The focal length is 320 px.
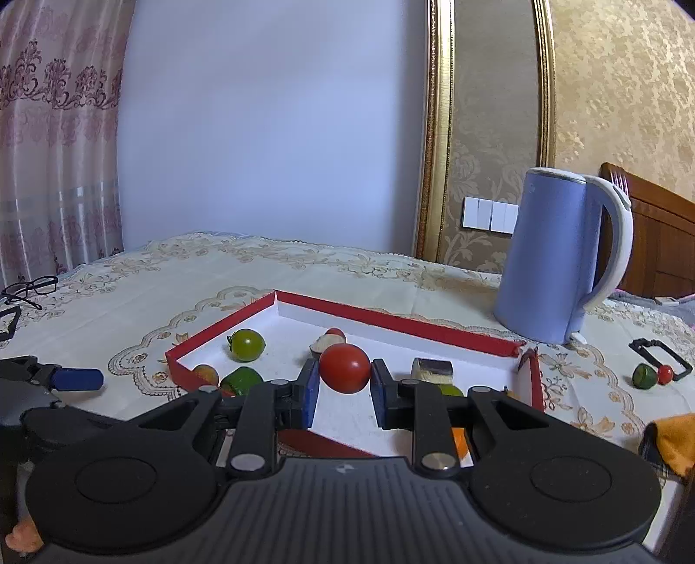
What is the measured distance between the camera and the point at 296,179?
100.2 centimetres

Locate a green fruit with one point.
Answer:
(644, 375)

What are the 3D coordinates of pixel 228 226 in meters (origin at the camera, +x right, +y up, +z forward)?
(-0.411, 0.224, 1.086)

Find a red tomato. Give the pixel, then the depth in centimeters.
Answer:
[344,368], 13.1 centimeters

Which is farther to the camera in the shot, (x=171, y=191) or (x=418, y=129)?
(x=171, y=191)

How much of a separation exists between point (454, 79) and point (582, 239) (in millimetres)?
683

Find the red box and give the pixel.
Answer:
(395, 323)

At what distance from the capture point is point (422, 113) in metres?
0.871

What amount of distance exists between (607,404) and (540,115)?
85.6cm

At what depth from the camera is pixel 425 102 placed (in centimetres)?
78.6

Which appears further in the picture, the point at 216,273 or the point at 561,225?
the point at 216,273

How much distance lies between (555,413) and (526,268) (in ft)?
0.671

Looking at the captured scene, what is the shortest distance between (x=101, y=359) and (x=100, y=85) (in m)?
1.320

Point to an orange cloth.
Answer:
(671, 443)

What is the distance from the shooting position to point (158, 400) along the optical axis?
24.6cm

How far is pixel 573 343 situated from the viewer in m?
0.365

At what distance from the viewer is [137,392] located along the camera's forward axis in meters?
0.248

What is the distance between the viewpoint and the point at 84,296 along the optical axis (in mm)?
427

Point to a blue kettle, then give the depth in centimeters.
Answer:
[560,256], 34.4 centimeters

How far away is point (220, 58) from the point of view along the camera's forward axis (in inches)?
34.62

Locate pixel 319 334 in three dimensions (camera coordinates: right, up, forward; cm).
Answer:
(-2.9, -5.2, 37.5)
